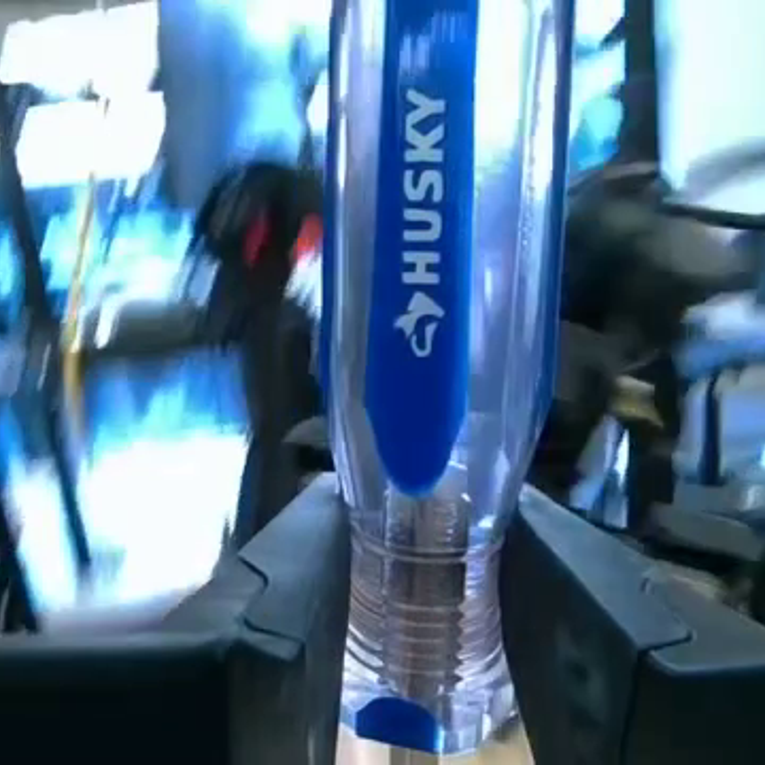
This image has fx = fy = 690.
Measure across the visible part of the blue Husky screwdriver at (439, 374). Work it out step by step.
Actual span: about 2.9 cm
Edge pixels: (323, 370), (550, 378)
Span in the image = sqrt((550 - 323)^2 + (378 - 370)^2) = 227 px
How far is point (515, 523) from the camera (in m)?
0.088
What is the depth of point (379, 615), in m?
0.090
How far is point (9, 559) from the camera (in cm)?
46.2
